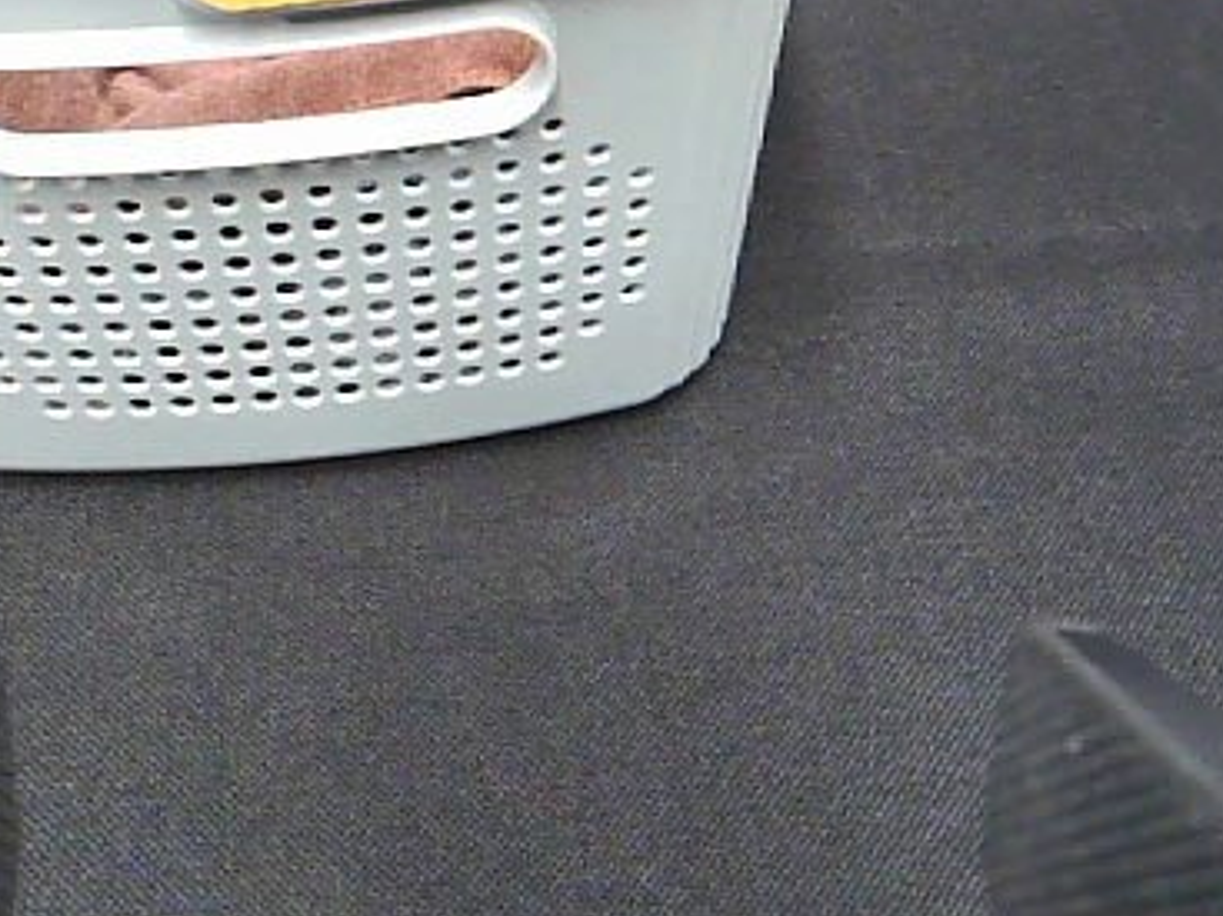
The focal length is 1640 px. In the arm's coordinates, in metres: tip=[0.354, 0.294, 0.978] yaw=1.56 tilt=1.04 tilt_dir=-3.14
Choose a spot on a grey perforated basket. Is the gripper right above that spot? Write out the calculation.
Grey perforated basket: at (304, 258)
Spot straight below the gripper: below the image
Gap right in the image ≈ -0.041 m
Gap up in the image ≈ 0.186 m
Image right, in the arm's axes = (cos(yaw), sin(yaw)) = (cos(1.56), sin(1.56)) = (0.011, 1.000)
Image up, in the arm's axes = (-sin(yaw), cos(yaw)) = (-1.000, 0.011)
Move = gap right * image right + gap up * image up = -0.041 * (0.011, 1.000) + 0.186 * (-1.000, 0.011) = (-0.186, -0.039) m
New position = tip + move = (0.354, 0.294) + (-0.186, -0.039) = (0.168, 0.255) m
Length of the move = sqrt((-0.186)^2 + (-0.039)^2) = 0.190 m
Lined up (within 0.02 m)? 0.190 >= 0.02, so no
